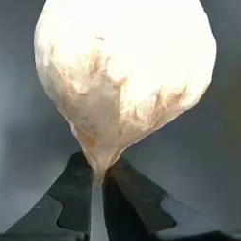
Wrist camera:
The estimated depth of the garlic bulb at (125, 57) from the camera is 0.085 m.
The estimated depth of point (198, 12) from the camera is 0.095 m.
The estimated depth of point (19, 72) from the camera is 0.218 m.
